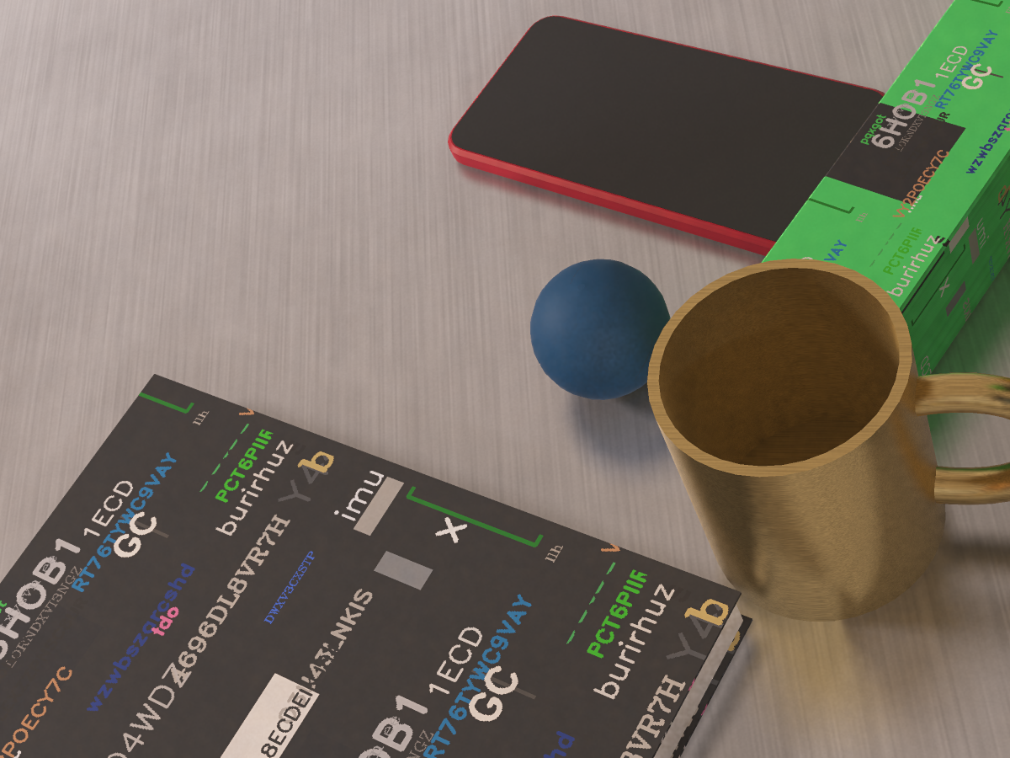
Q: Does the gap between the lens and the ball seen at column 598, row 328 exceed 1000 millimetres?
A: no
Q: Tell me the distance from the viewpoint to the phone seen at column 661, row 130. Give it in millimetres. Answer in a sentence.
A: The phone seen at column 661, row 130 is at a depth of 585 millimetres.
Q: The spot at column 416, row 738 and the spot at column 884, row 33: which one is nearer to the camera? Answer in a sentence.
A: Comparing the spot at column 416, row 738 with the spot at column 884, row 33, the nearer to the camera is the spot at column 416, row 738.
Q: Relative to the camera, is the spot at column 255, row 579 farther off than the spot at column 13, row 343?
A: no
